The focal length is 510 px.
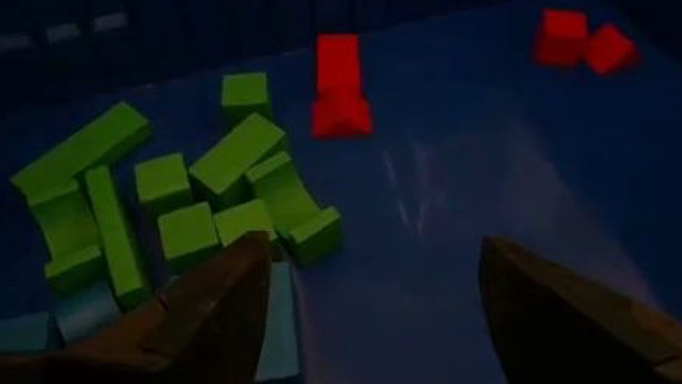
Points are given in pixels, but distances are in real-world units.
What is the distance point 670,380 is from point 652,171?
0.335 meters

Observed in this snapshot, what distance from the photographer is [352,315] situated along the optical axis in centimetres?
28.8

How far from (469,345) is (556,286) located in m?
0.212

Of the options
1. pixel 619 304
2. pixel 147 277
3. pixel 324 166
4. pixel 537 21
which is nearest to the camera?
pixel 619 304

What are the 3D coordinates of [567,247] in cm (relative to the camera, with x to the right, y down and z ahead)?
(13.5, 3.3, 31.3)

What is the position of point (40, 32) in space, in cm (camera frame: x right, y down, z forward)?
(-20.5, -10.8, 33.1)

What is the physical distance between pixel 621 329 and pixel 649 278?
27.2 centimetres

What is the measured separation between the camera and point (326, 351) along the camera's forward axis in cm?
27.5

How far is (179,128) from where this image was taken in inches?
14.42

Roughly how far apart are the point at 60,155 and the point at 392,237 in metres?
0.220

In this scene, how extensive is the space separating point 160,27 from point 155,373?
350 mm

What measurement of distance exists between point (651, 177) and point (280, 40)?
281 mm

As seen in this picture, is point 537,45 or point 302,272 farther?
point 537,45

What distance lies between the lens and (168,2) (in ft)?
1.128

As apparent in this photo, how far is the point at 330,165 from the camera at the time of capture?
34.9 cm

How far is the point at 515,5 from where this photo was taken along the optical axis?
1.451ft

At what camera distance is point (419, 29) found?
426 mm

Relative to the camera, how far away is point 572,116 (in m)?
0.373

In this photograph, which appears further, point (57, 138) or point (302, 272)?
point (57, 138)

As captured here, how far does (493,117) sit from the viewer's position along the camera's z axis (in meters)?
0.373

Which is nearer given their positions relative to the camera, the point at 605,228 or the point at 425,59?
the point at 605,228

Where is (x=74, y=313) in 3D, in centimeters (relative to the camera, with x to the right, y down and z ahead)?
(-13.9, 6.3, 26.2)

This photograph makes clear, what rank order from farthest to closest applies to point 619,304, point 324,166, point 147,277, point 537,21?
1. point 537,21
2. point 324,166
3. point 147,277
4. point 619,304
